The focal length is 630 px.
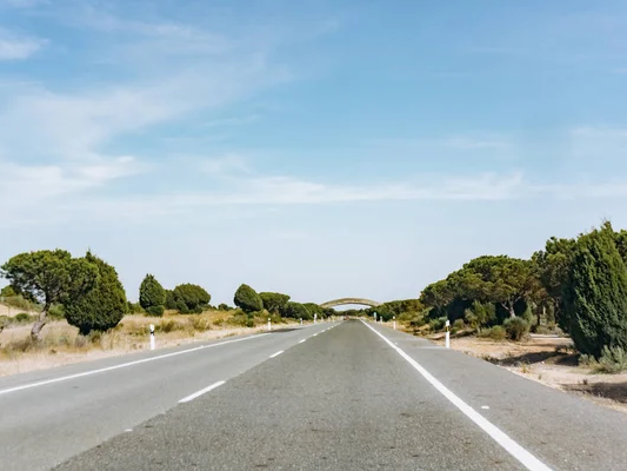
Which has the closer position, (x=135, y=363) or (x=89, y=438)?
(x=89, y=438)

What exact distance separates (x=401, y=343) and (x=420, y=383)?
17511 mm

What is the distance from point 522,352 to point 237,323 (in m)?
43.0

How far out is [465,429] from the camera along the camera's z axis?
25.3 feet

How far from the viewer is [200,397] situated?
35.3 ft

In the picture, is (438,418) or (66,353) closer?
(438,418)

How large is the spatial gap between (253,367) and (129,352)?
34.1ft

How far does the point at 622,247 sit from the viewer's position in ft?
77.4

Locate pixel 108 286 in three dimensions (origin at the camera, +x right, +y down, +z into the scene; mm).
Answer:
(-10812, 2706, 33488)

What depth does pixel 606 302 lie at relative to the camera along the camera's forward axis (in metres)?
19.3

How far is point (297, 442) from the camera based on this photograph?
7.00 metres

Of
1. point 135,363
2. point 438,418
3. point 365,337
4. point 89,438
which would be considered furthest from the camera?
point 365,337

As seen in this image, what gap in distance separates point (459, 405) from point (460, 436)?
8.46ft

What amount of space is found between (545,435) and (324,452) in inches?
108

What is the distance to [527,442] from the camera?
6922 millimetres

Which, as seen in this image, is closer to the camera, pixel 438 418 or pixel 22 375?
pixel 438 418

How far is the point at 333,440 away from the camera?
7.06 metres

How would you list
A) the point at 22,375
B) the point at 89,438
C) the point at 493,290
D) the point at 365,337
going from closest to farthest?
the point at 89,438 → the point at 22,375 → the point at 365,337 → the point at 493,290

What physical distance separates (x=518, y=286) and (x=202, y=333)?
2318cm

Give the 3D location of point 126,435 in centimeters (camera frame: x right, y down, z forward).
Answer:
(-218, 233, 740)

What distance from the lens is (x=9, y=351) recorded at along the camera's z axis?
24.9 m

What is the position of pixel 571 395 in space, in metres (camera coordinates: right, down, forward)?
(4.82, 2.99, 11.83)

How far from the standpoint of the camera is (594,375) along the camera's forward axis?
18.1 meters
